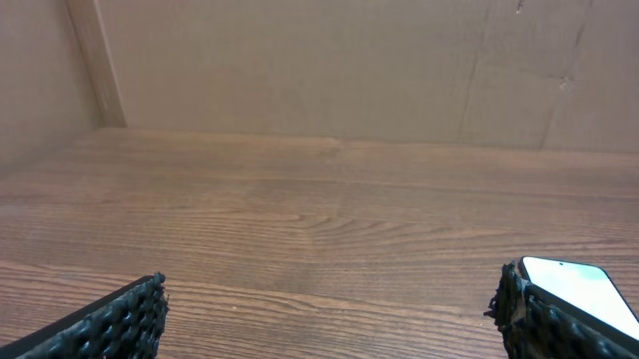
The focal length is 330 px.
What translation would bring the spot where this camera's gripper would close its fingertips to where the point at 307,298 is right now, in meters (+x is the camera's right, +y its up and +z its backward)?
(-0.011, -0.076, -0.204)

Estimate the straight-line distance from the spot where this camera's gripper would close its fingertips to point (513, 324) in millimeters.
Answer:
52

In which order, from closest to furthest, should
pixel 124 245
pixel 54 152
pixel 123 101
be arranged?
pixel 124 245
pixel 54 152
pixel 123 101

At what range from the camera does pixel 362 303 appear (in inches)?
11.61

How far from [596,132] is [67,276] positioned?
79.5cm

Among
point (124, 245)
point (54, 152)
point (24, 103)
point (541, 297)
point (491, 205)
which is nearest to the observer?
point (541, 297)

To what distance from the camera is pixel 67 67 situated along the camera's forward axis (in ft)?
1.968

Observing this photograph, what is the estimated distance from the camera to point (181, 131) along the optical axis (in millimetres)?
660

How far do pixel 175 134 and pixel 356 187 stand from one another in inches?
15.64

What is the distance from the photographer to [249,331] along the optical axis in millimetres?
271

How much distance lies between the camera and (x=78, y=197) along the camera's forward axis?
1.470 ft

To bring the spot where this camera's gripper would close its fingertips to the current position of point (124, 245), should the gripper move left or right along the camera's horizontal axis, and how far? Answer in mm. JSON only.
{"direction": "left", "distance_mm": 219}

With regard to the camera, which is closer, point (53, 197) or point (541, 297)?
point (541, 297)

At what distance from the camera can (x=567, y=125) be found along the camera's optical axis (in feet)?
1.839

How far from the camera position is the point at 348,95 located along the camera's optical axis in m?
0.583

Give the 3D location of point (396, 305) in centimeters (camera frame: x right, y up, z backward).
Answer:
(6.9, -11.4, -29.3)

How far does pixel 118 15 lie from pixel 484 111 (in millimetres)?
665

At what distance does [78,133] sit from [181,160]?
268mm

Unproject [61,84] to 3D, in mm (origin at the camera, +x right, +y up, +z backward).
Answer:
(-477, 177, -592)

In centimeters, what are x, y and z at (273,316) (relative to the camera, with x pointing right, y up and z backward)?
(-4.1, -11.9, -28.3)

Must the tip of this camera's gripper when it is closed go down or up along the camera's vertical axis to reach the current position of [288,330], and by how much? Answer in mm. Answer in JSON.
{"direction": "down", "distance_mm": 93}

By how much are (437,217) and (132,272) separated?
350 millimetres

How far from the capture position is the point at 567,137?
57.1 centimetres

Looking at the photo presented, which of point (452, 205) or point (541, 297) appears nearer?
point (541, 297)

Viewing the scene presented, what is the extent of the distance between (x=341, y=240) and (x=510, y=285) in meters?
0.286

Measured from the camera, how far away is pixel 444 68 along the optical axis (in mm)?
540
